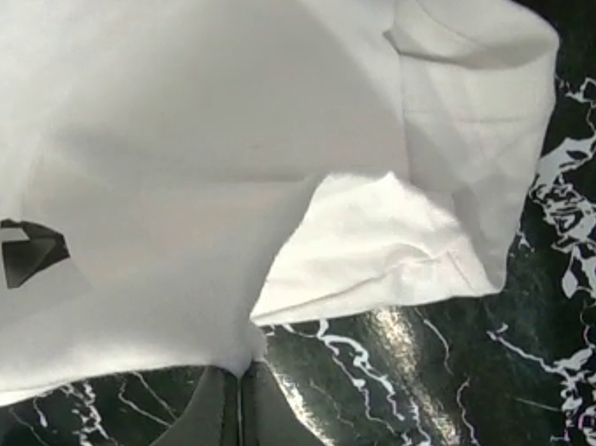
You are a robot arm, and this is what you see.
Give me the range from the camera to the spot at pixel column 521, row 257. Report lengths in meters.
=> Approximately 0.31 m.
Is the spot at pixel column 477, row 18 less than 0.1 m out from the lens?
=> No.
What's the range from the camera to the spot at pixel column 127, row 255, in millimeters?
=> Approximately 307 mm.
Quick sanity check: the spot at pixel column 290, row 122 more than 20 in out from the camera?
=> No.
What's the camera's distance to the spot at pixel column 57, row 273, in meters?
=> Approximately 0.33 m.
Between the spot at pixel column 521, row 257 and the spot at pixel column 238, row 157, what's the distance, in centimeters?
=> Approximately 13 cm.
